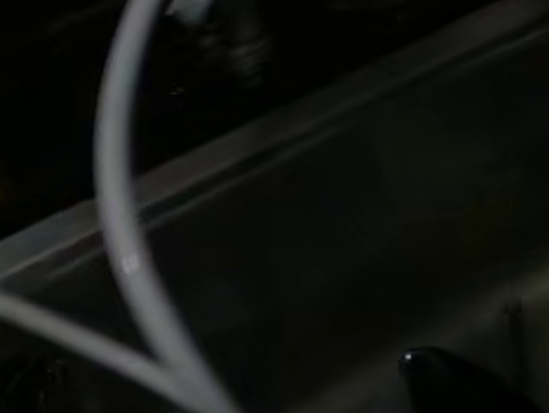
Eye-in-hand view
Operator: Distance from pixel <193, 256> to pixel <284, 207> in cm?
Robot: ~6.4 centimeters
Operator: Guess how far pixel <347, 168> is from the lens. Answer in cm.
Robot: ~44.4 centimeters
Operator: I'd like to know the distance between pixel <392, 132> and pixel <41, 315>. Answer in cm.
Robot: ~24.0 centimeters
